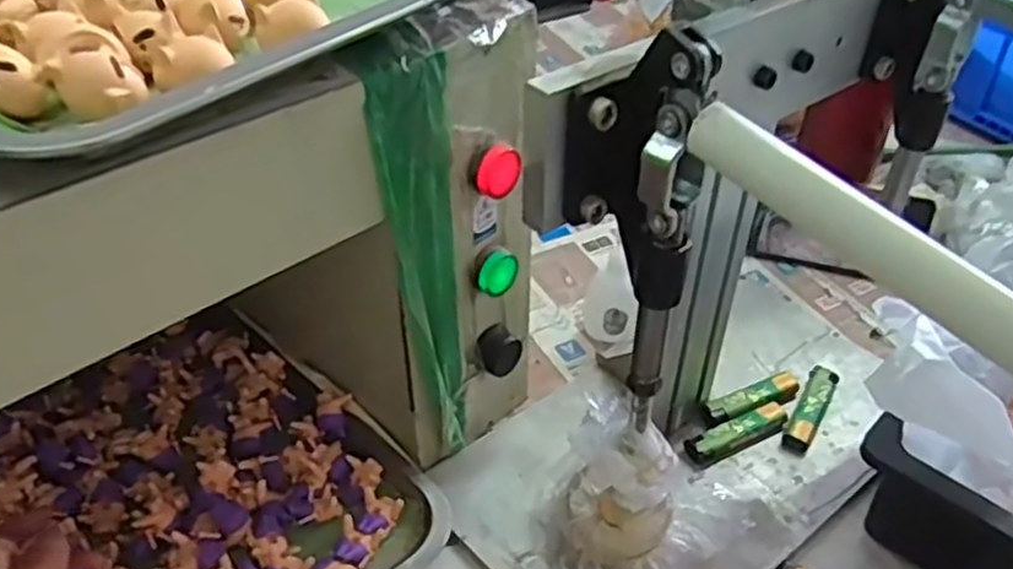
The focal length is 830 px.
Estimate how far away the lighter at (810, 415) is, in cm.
60.9
